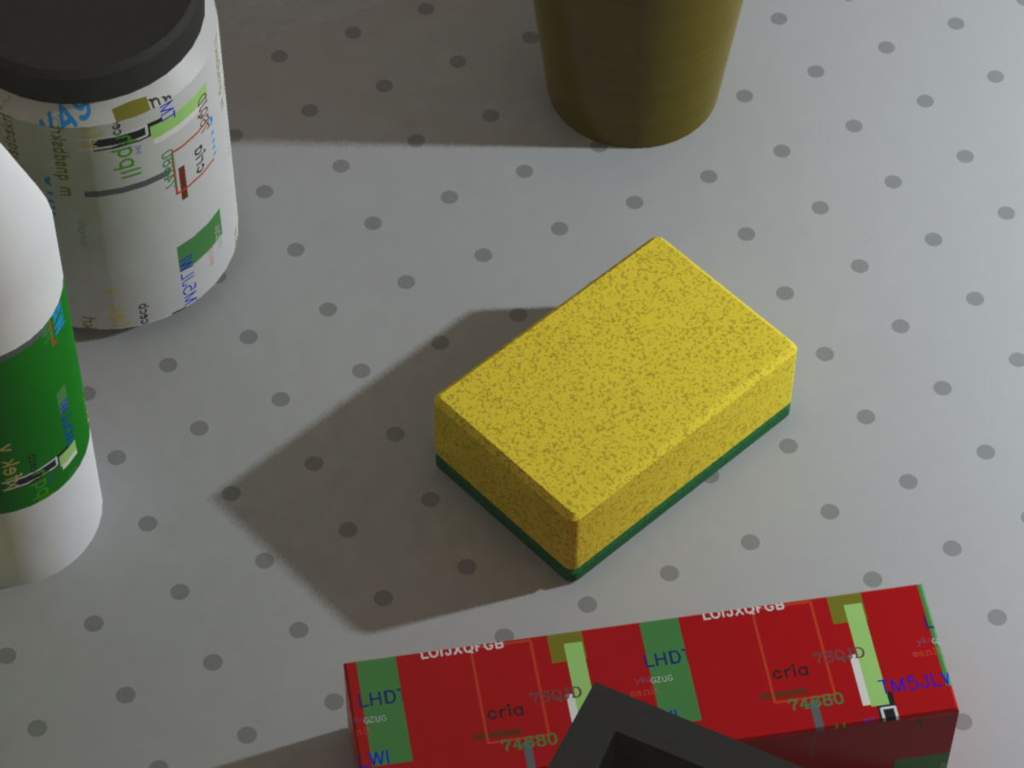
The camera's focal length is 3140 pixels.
sensor-to-sponge at (613,407) distance = 99.6 centimetres
straight-line distance the spot at (224,49) to the sponge at (613,407) = 141.9 centimetres
the spot at (629,317) depth = 101.9 centimetres
distance the spot at (893,524) to the spot at (72,289) = 28.0 centimetres
camera proximity the spot at (466,619) vs the spot at (224,49) = The spot at (466,619)
the spot at (337,520) depth from viewpoint = 101.4 centimetres
d(the spot at (72,177), the spot at (337,520)) = 13.9 centimetres
the spot at (72,289) depth from viewpoint = 103.8 centimetres
